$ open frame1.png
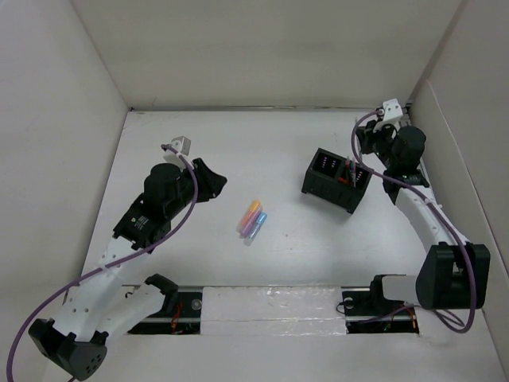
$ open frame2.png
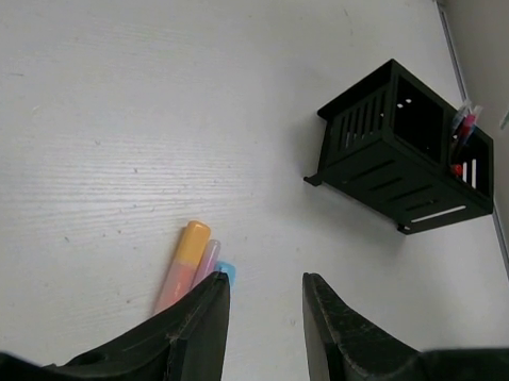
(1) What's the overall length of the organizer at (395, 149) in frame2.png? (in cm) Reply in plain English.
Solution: I make the organizer at (395, 149) in frame2.png about 22.1 centimetres.
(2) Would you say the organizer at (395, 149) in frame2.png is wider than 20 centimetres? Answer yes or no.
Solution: No
